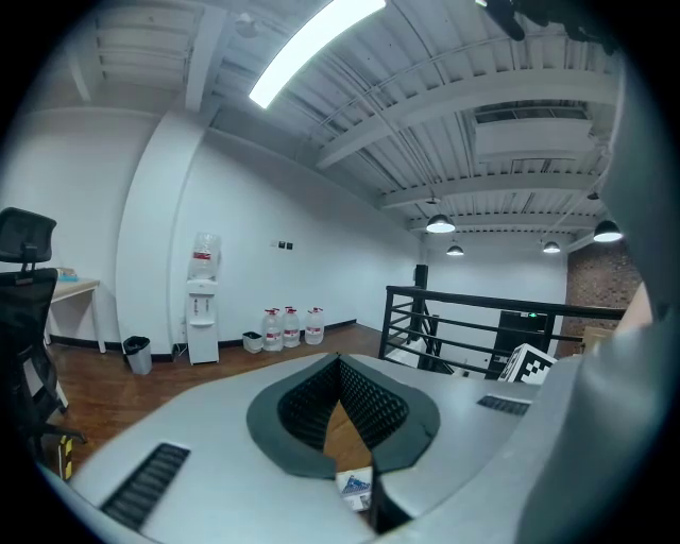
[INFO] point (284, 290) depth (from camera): 82.8 in
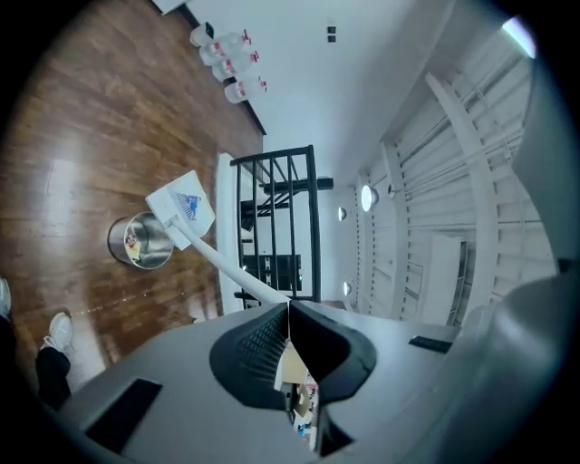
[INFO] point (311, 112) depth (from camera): 69.5 in
